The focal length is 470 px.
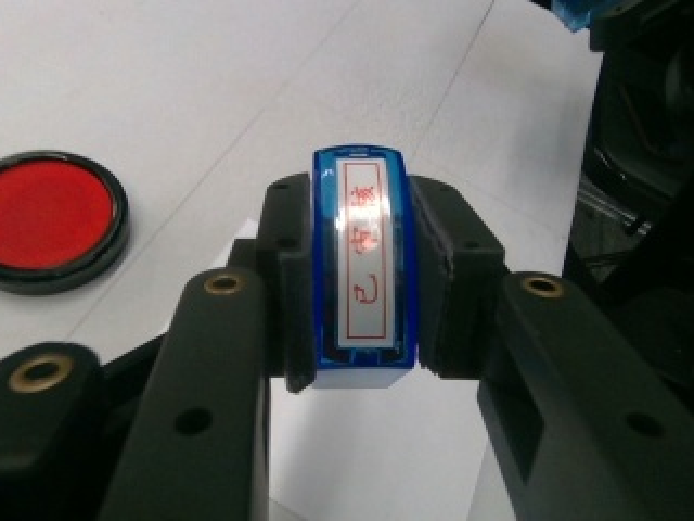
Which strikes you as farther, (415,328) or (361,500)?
(361,500)

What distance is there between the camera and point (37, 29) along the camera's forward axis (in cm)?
26.0

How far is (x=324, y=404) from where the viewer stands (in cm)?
20.1

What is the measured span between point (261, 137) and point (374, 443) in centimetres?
17.2

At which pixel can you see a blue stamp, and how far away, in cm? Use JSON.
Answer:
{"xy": [365, 272], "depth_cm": 10.0}

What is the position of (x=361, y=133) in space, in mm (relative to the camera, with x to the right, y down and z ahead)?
(8, -78, 290)

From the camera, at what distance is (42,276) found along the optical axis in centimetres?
18.2

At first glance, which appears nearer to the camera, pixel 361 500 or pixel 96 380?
pixel 96 380

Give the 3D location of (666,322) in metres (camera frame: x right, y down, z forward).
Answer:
(0.186, 0.036, 0.281)

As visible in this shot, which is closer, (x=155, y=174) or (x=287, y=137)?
(x=155, y=174)

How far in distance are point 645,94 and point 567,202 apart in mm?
674

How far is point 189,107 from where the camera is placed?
10.33 inches

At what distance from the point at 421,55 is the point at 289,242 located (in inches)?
12.01

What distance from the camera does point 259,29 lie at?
312 mm

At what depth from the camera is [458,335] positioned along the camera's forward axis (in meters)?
0.091

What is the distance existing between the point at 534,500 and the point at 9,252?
203mm

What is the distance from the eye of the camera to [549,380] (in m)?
0.063

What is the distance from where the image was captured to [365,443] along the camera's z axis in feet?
0.648
